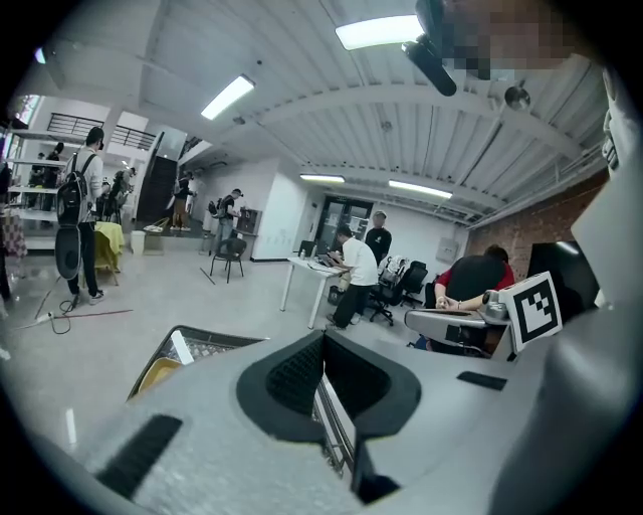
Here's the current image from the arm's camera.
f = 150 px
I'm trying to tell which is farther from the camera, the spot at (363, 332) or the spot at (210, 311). spot at (363, 332)
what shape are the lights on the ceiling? long rectangles
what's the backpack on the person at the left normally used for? it's for carrying your stuff around on your back.
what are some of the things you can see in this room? there are several people, a white table, some chairs, ceiling lights, a backpack and a black and white marker.
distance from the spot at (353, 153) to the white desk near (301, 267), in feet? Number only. 8.2
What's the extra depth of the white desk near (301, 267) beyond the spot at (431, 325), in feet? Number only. 5.4
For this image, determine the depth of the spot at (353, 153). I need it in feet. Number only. 8.7
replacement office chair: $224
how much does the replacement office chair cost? it's $224
